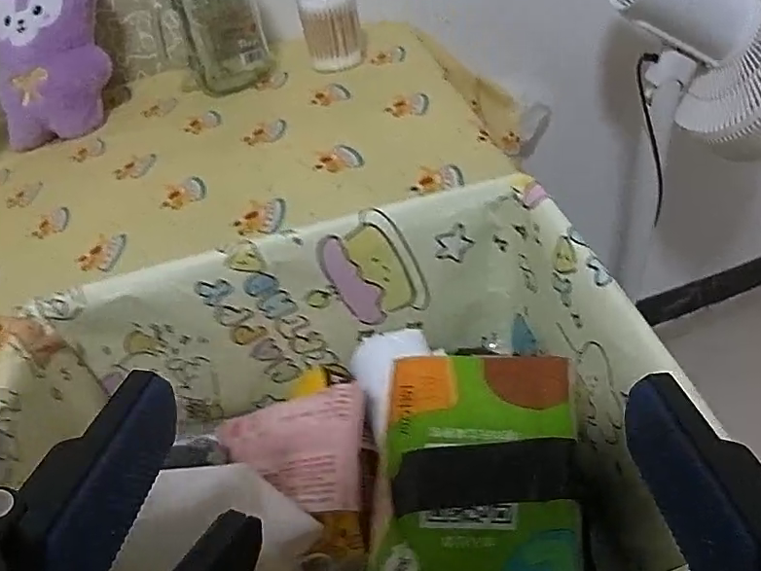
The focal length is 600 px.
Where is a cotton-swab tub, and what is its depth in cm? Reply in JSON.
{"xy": [332, 30], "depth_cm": 54.6}
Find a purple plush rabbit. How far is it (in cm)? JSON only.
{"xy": [50, 45], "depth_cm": 50.0}
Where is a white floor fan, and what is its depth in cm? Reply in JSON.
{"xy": [745, 35], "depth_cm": 54.1}
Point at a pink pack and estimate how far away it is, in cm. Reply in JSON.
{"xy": [308, 453], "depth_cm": 17.1}
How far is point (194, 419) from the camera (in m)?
0.23
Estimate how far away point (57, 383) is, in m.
0.18
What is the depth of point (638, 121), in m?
0.83
